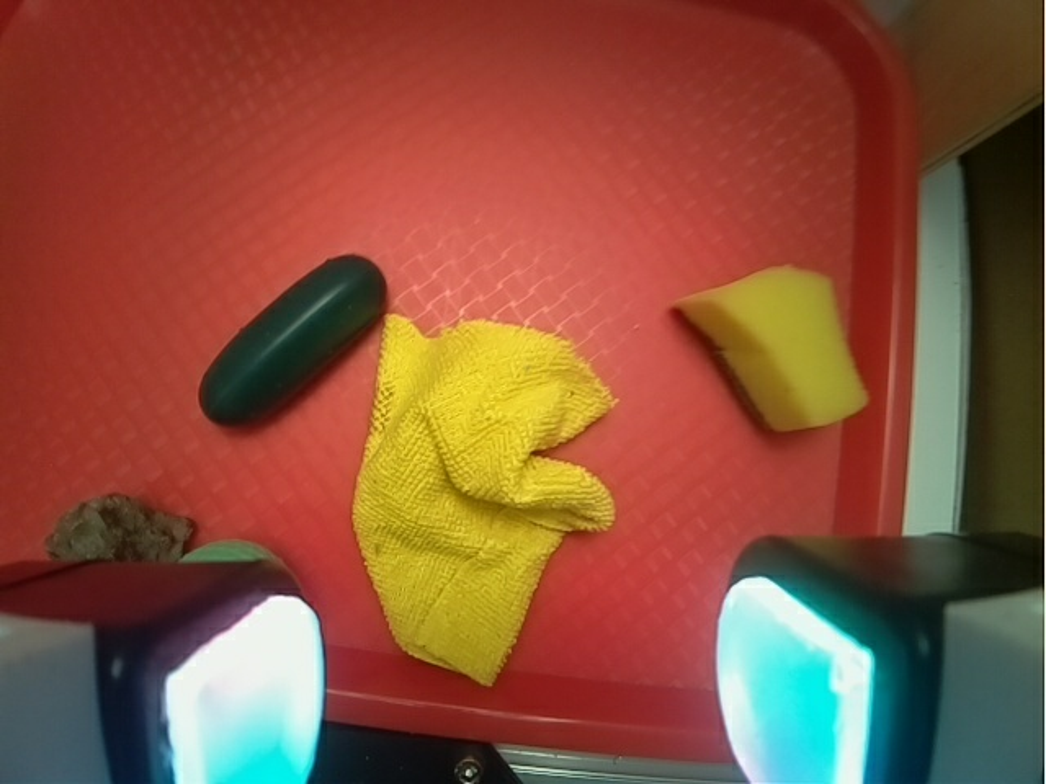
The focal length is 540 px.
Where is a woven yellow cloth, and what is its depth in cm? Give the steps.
Position in the image: (463, 513)
Endpoints: (358, 480), (610, 525)
Apparent span = sqrt((610 - 358)**2 + (525 - 480)**2) = 256 px
Physical span ~ 8.0 cm
Distance from the camera = focal length * physical span / apparent span = 540 * 8.0 / 256 = 16.9 cm
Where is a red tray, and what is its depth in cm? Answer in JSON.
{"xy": [561, 167], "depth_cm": 19.9}
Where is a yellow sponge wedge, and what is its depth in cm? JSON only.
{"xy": [775, 327], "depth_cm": 16.7}
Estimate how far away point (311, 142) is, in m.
0.192
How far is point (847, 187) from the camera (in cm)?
20.3
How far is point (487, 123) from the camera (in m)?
0.198
